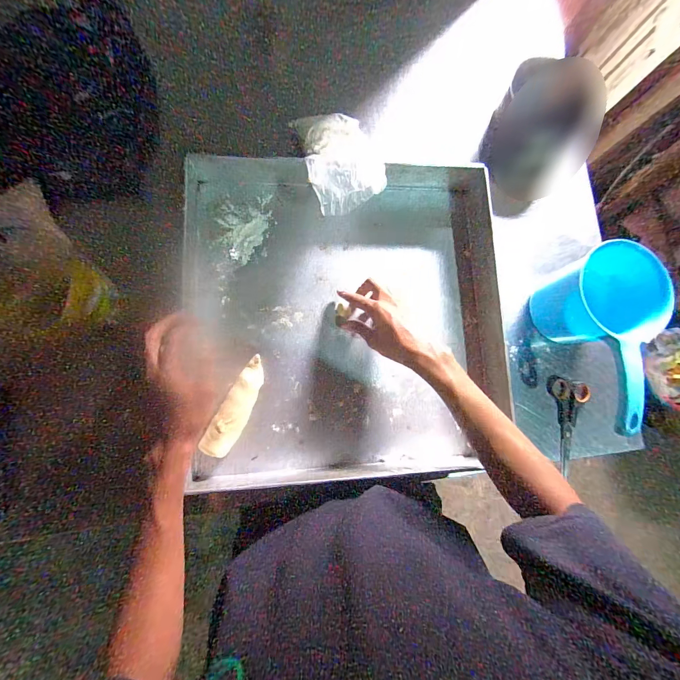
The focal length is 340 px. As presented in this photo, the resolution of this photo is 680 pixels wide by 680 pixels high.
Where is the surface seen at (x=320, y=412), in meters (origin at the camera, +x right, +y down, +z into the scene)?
(-0.030, 0.107, 0.505)

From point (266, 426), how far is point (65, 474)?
0.24 m

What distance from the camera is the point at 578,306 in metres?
0.49

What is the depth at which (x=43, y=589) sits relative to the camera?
0.879 ft

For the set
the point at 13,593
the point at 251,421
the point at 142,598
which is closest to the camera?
the point at 13,593

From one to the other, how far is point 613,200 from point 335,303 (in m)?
1.39

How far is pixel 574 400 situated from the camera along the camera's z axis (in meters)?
0.55

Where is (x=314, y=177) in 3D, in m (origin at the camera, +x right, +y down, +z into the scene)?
(-0.034, -0.216, 0.453)

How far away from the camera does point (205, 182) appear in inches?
20.50

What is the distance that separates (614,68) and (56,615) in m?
2.00

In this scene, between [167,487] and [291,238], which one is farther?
[291,238]

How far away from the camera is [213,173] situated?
524 mm

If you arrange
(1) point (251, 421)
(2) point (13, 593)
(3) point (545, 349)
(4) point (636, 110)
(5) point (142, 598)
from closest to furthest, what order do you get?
(2) point (13, 593) < (5) point (142, 598) < (1) point (251, 421) < (3) point (545, 349) < (4) point (636, 110)

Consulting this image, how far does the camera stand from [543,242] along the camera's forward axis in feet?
1.99

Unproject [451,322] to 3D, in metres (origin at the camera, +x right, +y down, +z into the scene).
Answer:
(0.180, -0.029, 0.551)

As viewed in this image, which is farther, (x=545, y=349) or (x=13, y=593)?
(x=545, y=349)

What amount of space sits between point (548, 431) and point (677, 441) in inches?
44.07

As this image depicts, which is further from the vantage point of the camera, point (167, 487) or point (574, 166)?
point (574, 166)

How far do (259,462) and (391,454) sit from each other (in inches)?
7.59

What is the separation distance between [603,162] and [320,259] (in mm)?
1392

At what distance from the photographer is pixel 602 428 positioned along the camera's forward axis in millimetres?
549

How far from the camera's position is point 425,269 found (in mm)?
560

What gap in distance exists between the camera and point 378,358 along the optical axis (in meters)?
0.52
